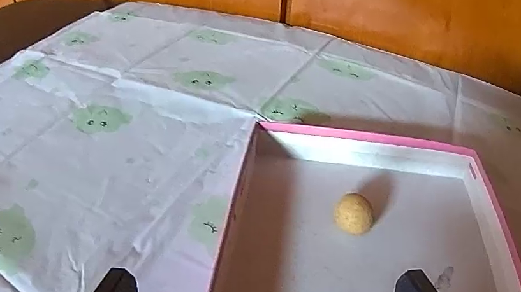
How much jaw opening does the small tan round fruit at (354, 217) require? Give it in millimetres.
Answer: 27mm
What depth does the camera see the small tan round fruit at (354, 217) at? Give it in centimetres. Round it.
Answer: 25cm
